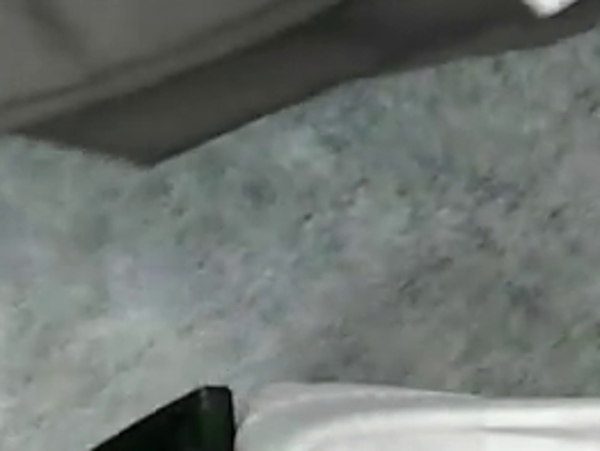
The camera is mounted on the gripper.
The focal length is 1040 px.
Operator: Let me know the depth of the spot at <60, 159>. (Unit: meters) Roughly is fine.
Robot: Roughly 0.14 m from the viewpoint.
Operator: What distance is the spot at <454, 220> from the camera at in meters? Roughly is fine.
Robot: It's about 0.14 m away.
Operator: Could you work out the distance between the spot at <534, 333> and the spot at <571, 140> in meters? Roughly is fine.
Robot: I'd say 0.03 m.
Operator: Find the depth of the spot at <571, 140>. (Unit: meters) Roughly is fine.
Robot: The camera is 0.14 m from the spot at <571, 140>.
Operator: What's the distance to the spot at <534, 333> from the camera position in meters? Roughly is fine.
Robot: The depth is 0.15 m.
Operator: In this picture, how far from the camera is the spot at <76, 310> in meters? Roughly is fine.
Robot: I'd estimate 0.14 m.
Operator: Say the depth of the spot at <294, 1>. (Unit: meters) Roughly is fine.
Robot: 0.08 m or so.
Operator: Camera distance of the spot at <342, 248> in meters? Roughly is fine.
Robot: 0.14 m or so.
